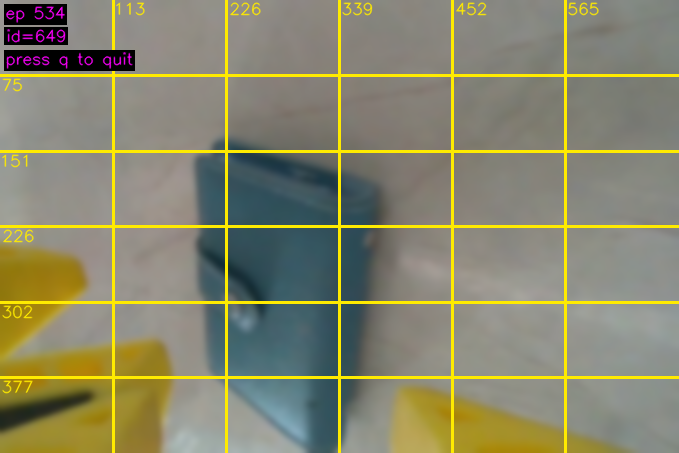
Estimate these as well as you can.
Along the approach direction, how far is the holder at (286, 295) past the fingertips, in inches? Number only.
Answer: 3
